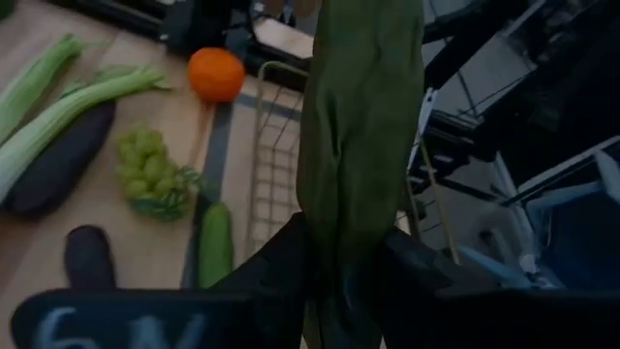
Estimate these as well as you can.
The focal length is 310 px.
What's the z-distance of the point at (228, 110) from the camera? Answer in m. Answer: Its depth is about 0.457 metres.
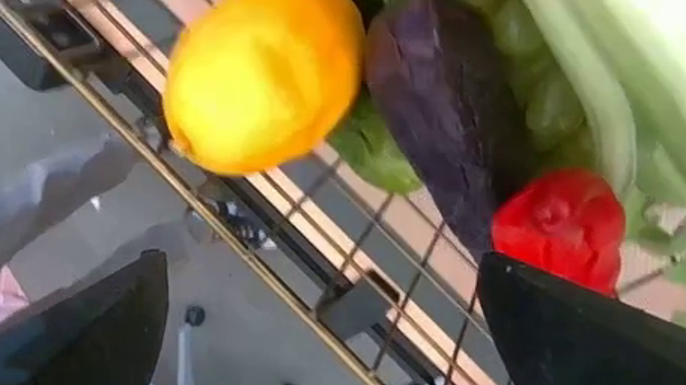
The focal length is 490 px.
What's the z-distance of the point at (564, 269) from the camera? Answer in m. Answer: Its depth is about 0.135 metres.
